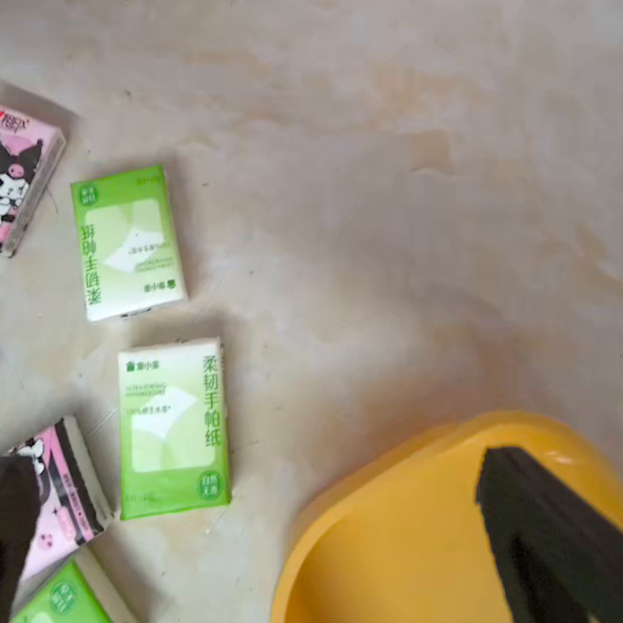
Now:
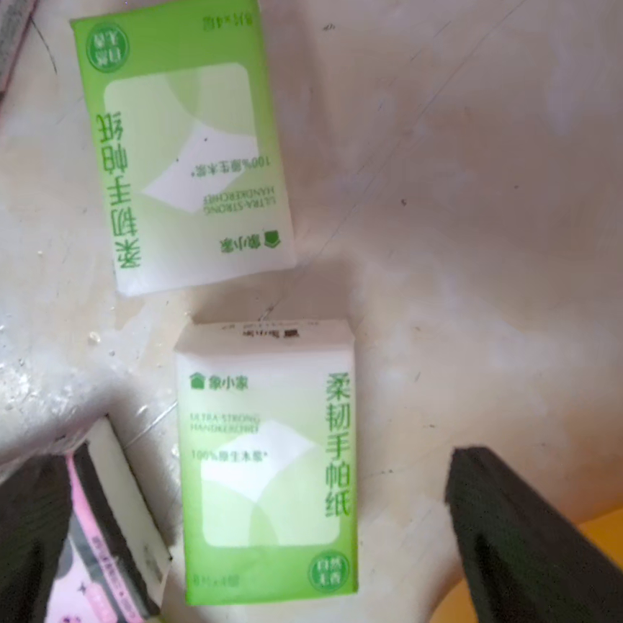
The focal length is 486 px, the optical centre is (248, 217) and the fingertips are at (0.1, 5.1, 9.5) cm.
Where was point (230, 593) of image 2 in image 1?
[149, 506]
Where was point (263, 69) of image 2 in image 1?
[167, 202]
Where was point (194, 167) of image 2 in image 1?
[130, 249]
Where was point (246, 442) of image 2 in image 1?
[158, 400]
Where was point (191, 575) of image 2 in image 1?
[125, 496]
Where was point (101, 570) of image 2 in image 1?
[68, 497]
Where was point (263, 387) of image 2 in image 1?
[167, 366]
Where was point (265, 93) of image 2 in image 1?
[167, 213]
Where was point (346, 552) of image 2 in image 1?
[220, 471]
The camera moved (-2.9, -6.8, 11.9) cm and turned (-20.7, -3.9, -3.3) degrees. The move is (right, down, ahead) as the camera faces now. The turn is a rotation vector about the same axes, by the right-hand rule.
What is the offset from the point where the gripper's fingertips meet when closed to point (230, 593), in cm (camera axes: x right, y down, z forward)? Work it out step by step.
Match in image 1: (149, 506)
Lens distortion: small
Without the rotation = (149, 506) rotated by (20.7, 3.9, 3.3) degrees = (184, 297)
Shift in y = 297 - 593 = -296 px
Pixels from centre = 297 - 217 = 80 px
Depth = (focal length * move down - pixels from centre * move ahead) / shift = (486 * (-6.8) - 80 * 11.9) / (-296) = (-3304.8 - 952) / (-296) = -4256.8 / (-296) = 14.4 cm
Right of the camera: about -0.6 cm
Down from the camera: about 10.4 cm
From the fingertips = (right, down, depth) - fingertips = (-0.6, 10.4, 14.4) - (0.1, 5.1, 9.5) = (-0.7, 5.3, 4.9) cm
Between the fingers? no
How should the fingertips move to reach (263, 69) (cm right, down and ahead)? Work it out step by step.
Match in image 1: (167, 202)
Lens distortion: small
Without the rotation = (167, 202) rotated by (20.7, 3.9, 3.3) degrees = (202, 13)
Shift in x = 202 - 263 = -61 px
Pixels from centre = 202 - 248 = -46 px
Depth = (focal length * move right - pixels from centre * move ahead) / shift = (486 * (-2.9) - (-46) * 11.9) / (-61) = (-1409.4 - (-547.4)) / (-61) = -862 / (-61) = 14.1 cm
Right of the camera: about 0.4 cm
Down from the camera: about -4.0 cm
From the fingertips = (right, down, depth) - fingertips = (0.4, -4.0, 14.1) - (0.1, 5.1, 9.5) = (0.3, -9.1, 4.6) cm
Between the fingers? no
